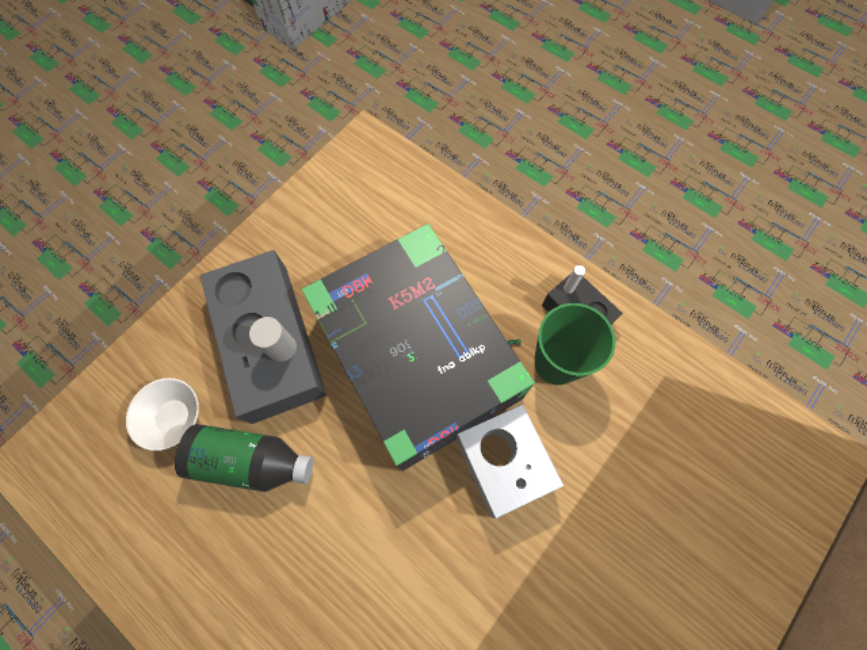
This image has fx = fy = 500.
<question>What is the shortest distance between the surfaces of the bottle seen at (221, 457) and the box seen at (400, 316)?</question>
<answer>8.0 cm</answer>
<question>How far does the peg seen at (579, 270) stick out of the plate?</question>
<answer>5.3 cm</answer>
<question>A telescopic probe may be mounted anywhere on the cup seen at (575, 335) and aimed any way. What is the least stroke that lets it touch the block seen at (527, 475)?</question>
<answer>4.7 cm</answer>
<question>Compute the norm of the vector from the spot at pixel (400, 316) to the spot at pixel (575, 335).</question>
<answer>21.4 cm</answer>
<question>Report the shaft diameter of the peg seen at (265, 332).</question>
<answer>3.4 cm</answer>
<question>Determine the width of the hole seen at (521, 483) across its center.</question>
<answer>1.1 cm</answer>
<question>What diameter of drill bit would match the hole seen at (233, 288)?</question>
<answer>4.5 cm</answer>
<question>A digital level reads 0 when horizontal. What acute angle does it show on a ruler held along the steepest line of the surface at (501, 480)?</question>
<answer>0 deg</answer>
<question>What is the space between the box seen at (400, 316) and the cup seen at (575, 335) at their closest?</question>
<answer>2.3 cm</answer>
